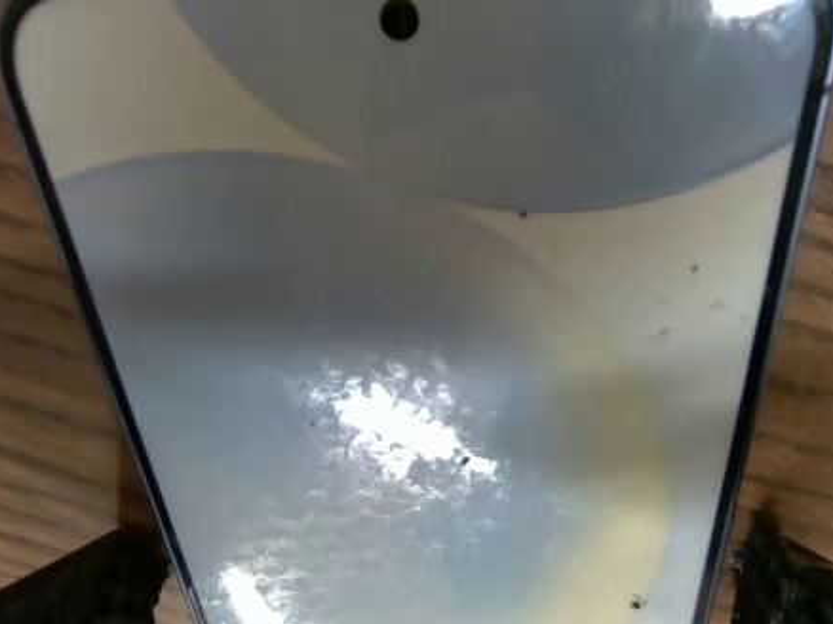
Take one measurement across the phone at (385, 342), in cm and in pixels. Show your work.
Actual size ≈ 8.4 cm
Endpoints: (96, 342), (771, 342)
Size in the image = 771 - 96 = 675 px
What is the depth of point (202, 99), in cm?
6.3
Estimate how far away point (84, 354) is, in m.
0.08
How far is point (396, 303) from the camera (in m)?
0.07
